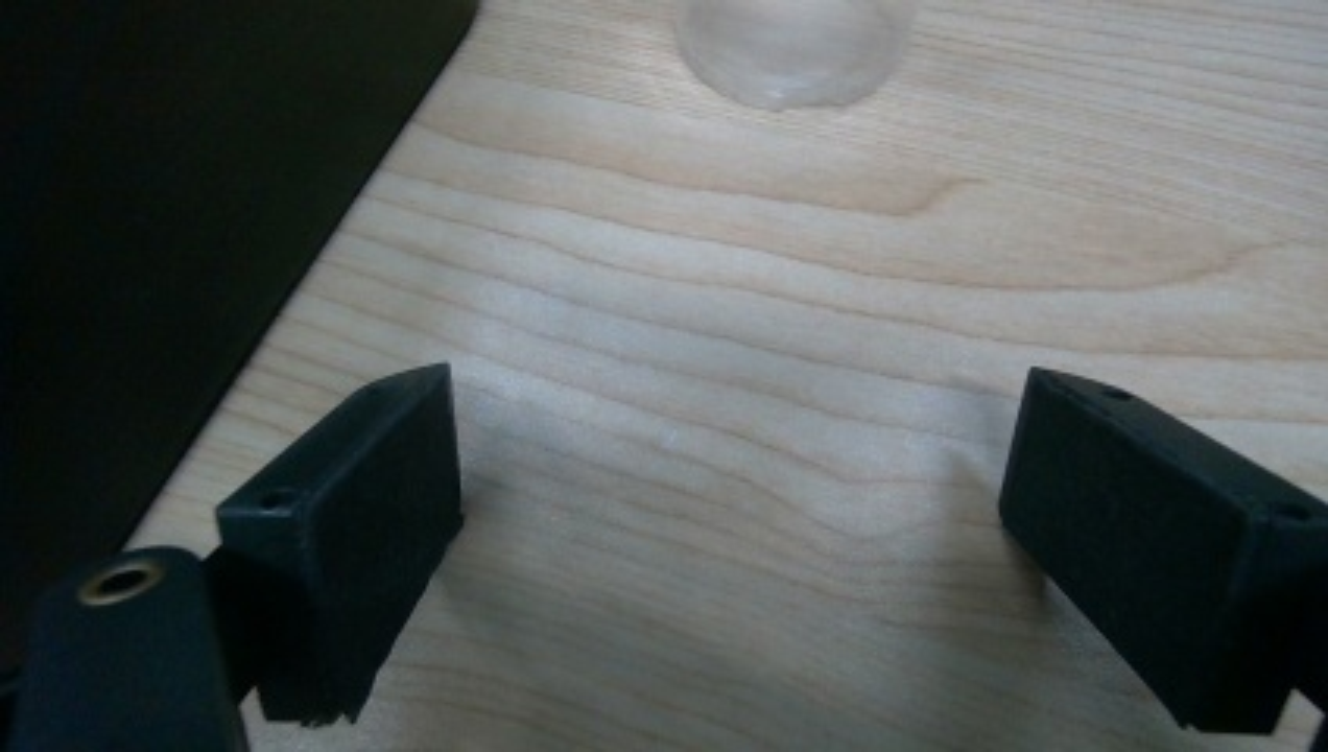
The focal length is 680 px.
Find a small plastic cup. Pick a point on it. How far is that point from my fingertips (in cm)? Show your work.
Where the fingertips would meet: pixel (716, 415), depth ≈ 11.2 cm
Small plastic cup: pixel (781, 54), depth ≈ 14.6 cm
Ahead = object depth − fingertip depth = 14.6 − 11.2 = 3.4 cm
Right of the fingertips ≈ 1.7 cm
Down from the fingertips ≈ -7.5 cm
Straight-line distance = √(ahead² + right² + down²) = √(3.4² + 1.7² + (-7.5)²) = 8.4 cm
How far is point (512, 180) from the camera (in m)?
0.131
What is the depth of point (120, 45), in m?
0.079
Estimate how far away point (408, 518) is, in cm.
7.5
